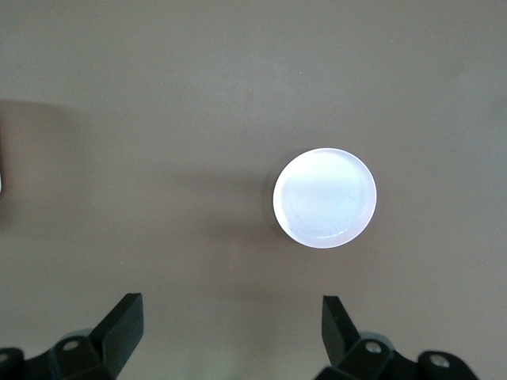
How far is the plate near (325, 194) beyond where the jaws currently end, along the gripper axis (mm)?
Roughly 401 millimeters.
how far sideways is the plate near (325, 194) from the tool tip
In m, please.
0.142 meters to the right.
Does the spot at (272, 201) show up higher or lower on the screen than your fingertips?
Higher.
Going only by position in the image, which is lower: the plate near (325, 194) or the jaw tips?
The jaw tips.
